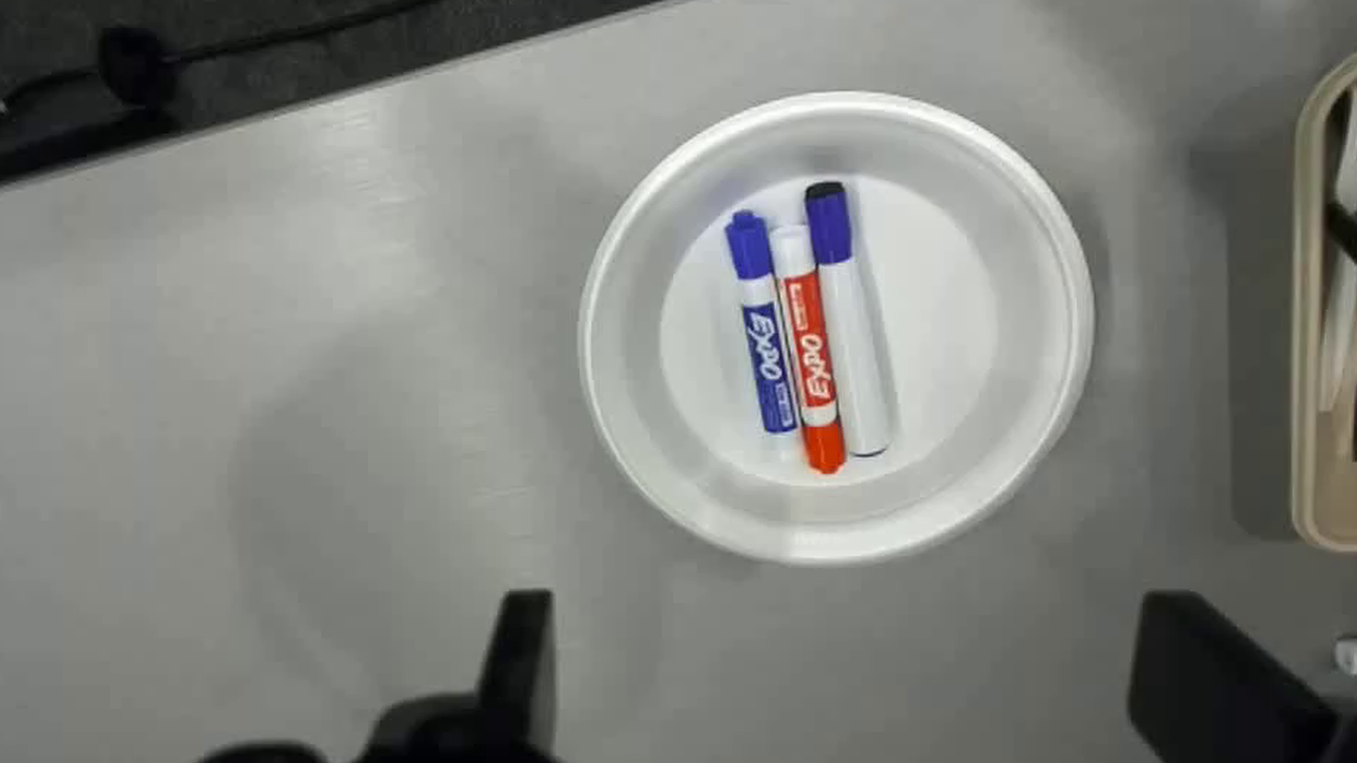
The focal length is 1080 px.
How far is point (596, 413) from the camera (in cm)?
50.6
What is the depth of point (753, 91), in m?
0.45
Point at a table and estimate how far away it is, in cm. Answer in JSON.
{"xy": [55, 470], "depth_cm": 57.2}
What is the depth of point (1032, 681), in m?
0.59
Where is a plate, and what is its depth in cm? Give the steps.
Position in the image: (968, 342)
Endpoints: (578, 328), (1092, 328)
Size in pixels = 1092 - 578 = 514 px
Real size ≈ 22.2 cm
Depth = focal length * real size / size in pixels = 1080 * 22.2 / 514 = 46.6 cm
